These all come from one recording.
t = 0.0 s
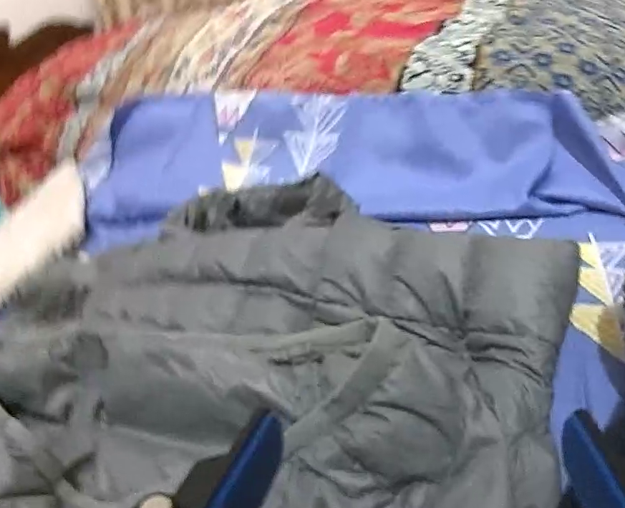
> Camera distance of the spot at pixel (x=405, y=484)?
7.4 inches
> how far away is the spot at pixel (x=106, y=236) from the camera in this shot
23.5 inches
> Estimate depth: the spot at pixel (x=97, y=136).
29.1 inches
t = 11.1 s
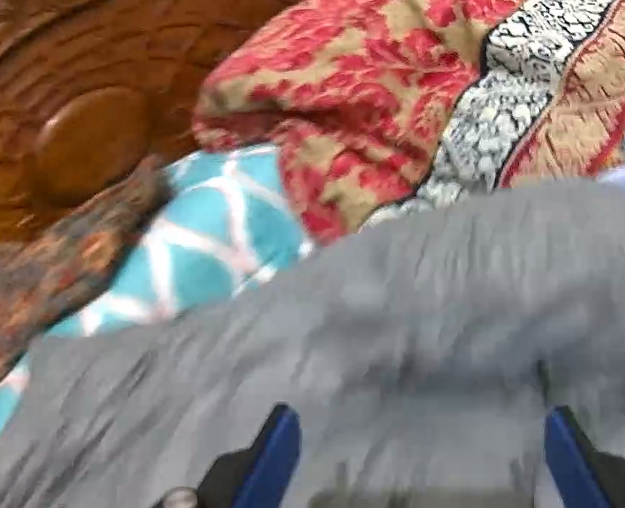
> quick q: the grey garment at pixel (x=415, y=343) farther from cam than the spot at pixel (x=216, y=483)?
yes
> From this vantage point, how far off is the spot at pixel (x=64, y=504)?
9.2 inches
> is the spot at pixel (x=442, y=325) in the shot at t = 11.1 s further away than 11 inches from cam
no
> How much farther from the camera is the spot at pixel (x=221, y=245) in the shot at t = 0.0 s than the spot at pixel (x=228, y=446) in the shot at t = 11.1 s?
5.1 inches
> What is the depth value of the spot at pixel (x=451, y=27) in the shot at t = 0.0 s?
20.3 inches
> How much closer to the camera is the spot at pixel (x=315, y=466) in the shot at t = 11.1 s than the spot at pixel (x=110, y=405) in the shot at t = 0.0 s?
2.9 inches
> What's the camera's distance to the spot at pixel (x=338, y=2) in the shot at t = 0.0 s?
25.2 inches
